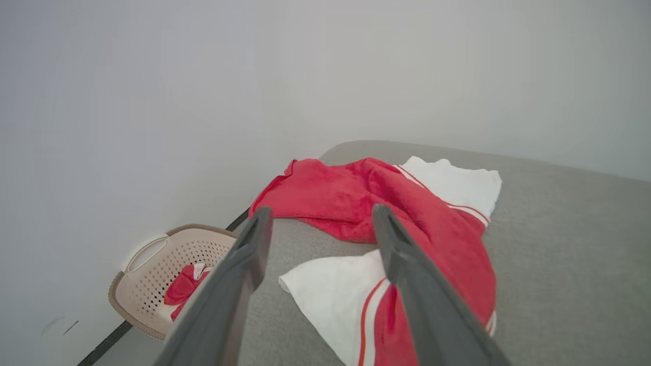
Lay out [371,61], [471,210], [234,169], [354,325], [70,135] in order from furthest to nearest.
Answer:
[234,169]
[371,61]
[70,135]
[471,210]
[354,325]

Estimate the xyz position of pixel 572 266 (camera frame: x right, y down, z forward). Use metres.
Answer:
(0.240, 0.088, 0.232)

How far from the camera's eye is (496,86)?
0.468 meters

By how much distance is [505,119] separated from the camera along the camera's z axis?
0.490 m

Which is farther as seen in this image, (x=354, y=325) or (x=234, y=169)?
(x=234, y=169)

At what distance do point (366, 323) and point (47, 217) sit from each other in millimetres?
579

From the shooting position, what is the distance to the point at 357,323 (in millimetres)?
206

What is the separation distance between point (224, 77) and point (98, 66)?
29.2 cm

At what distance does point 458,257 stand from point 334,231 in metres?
0.140

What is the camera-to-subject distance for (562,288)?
0.708 ft

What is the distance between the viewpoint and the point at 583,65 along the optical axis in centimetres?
39.8

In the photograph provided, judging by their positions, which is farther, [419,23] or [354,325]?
[419,23]

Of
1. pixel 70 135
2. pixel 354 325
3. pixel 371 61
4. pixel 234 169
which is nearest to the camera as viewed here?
pixel 354 325

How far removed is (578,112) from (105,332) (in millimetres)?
1107

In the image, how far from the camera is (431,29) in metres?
0.471

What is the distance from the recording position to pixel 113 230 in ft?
1.766

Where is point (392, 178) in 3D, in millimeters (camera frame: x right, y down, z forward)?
(84, 4, 308)

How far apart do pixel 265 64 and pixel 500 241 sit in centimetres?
71.7

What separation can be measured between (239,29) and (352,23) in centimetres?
33.9

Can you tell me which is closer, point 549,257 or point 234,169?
point 549,257

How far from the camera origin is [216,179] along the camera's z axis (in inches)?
30.00

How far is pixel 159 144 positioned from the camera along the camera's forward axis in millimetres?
585

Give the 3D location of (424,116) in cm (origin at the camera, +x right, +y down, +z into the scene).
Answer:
(23.1, -13.7, 57.6)
